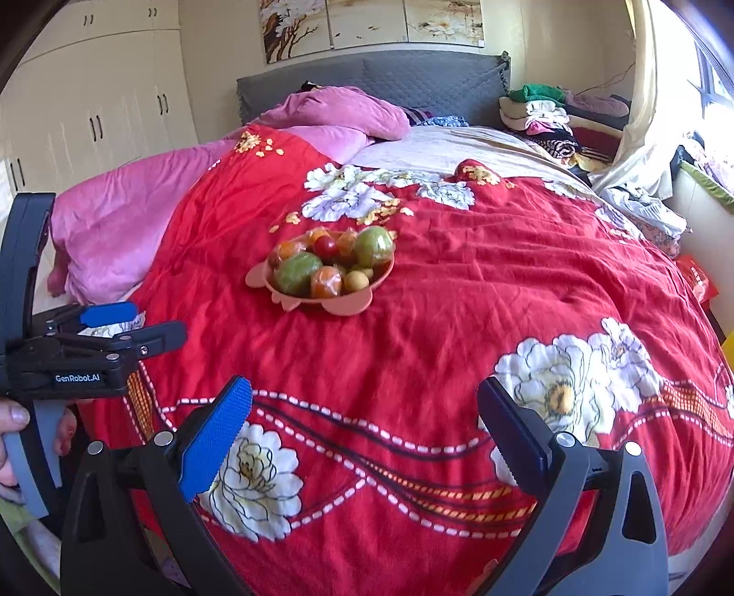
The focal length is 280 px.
Q1. What's farther from the viewpoint: the red flowered bedspread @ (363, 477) or the plastic-wrapped green fruit @ (373, 245)? Answer in a sentence.
A1. Out of the red flowered bedspread and the plastic-wrapped green fruit @ (373, 245), the one further from the camera is the plastic-wrapped green fruit.

Q2. What's the minimum gripper opening that fits around the plastic-wrapped green fruit @ (373, 245)? Answer in a sentence.
A2. A gripper closing on the plastic-wrapped green fruit @ (373, 245) needs an opening of about 41mm.

Q3. How distant is the small red tomato @ (325, 249) from the plastic-wrapped green fruit @ (373, 245)? Answer in a sentence.
A3. The plastic-wrapped green fruit @ (373, 245) and the small red tomato @ (325, 249) are 58mm apart.

Q4. Kindly provide the distance between the grey headboard @ (459, 83) and the red flowered bedspread @ (363, 477). Answer in a sentence.
A4. As the crow flies, the grey headboard @ (459, 83) to the red flowered bedspread @ (363, 477) is 2205mm.

